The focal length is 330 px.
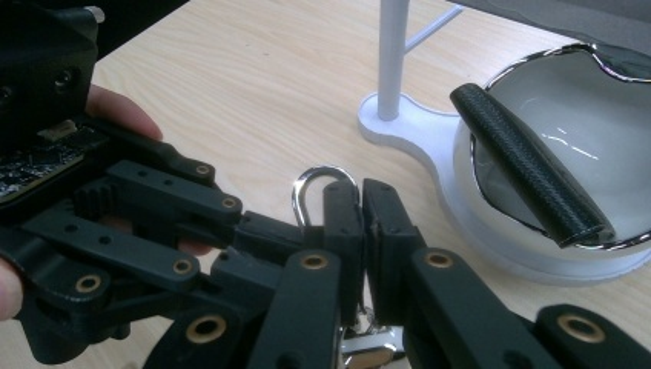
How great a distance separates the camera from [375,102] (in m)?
0.332

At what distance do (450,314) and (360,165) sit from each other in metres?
0.257

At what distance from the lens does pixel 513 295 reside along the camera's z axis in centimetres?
23.7

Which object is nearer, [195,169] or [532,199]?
[195,169]

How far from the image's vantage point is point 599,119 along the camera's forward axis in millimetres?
233

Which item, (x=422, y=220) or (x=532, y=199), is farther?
(x=422, y=220)

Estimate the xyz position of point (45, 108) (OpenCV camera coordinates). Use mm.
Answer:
(-106, -29, 126)

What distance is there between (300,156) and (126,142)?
0.652 feet

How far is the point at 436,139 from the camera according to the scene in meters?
0.298

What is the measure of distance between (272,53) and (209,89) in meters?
0.089

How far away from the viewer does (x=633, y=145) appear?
0.221m

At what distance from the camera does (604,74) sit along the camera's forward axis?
0.206m

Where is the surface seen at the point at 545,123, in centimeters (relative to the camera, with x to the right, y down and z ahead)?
(16.3, -4.5, 24.5)

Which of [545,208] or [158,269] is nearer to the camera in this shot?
[158,269]

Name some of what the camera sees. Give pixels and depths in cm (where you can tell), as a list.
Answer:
- black textured roll (530, 165): 16.0 cm
- white bowl (502, 223): 20.3 cm
- chrome key clip (323, 185)

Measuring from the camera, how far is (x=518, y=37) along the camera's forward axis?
380 mm

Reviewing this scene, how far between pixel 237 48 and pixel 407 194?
11.17 inches

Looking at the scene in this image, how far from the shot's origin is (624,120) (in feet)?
0.734
